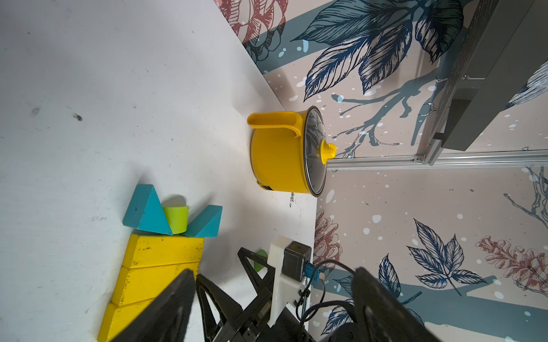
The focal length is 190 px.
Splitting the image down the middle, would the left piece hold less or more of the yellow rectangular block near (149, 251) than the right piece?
more
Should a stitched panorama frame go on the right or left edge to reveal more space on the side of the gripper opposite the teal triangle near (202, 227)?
right
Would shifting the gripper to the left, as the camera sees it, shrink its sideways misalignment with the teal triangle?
yes
